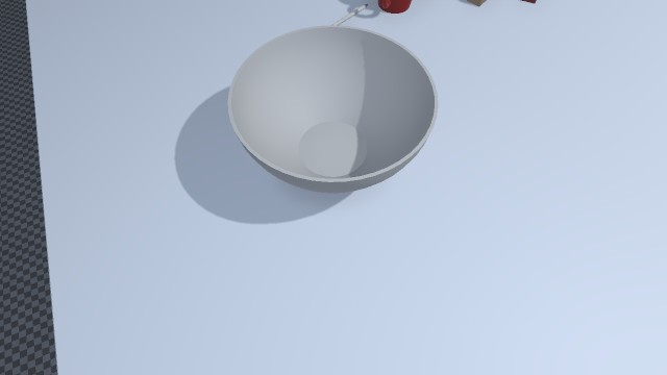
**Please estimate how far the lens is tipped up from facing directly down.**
around 30 deg

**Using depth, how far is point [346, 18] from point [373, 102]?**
around 0.25 m

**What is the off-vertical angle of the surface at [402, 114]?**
around 35 deg

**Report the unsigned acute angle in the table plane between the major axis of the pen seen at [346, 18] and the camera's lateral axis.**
around 44 deg

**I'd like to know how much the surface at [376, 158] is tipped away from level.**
around 43 deg

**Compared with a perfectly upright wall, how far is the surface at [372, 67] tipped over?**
around 27 deg

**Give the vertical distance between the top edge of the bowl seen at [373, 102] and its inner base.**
around 0.11 m

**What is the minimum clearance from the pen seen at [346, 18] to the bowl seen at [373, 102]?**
around 0.17 m

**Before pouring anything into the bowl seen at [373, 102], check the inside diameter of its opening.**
around 0.25 m

